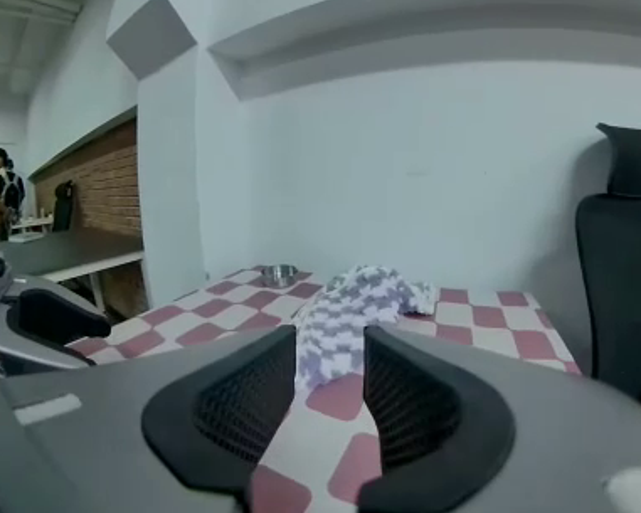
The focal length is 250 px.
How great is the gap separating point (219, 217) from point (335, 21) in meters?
0.695

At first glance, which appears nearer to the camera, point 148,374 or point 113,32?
point 148,374

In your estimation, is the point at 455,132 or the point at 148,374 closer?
the point at 148,374

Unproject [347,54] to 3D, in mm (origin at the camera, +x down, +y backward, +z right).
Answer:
(-568, -576, 78)

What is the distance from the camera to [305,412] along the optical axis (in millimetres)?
302

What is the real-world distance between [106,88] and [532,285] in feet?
6.896

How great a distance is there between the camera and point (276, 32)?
21.83 inches

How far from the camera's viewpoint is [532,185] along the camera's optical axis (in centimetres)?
49.1

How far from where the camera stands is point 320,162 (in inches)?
27.86

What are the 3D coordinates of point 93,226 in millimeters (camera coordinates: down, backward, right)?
(-157, -1658, -1833)

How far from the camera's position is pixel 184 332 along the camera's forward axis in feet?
1.534

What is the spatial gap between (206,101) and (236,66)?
0.680 ft

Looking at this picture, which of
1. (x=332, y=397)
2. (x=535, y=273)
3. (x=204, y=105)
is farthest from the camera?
(x=204, y=105)

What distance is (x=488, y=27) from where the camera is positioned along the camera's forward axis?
1.323 feet

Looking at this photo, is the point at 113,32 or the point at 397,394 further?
the point at 113,32

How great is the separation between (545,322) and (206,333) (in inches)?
25.54

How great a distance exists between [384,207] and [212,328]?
19.89 inches

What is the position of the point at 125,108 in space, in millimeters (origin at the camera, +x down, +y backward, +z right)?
(-681, -931, -980)

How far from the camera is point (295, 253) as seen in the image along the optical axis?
2.731ft

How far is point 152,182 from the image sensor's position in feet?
2.700

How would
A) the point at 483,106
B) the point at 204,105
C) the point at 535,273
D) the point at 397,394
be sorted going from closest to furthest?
the point at 397,394, the point at 483,106, the point at 535,273, the point at 204,105

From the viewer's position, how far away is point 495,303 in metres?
0.507

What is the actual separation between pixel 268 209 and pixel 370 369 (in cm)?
77.8
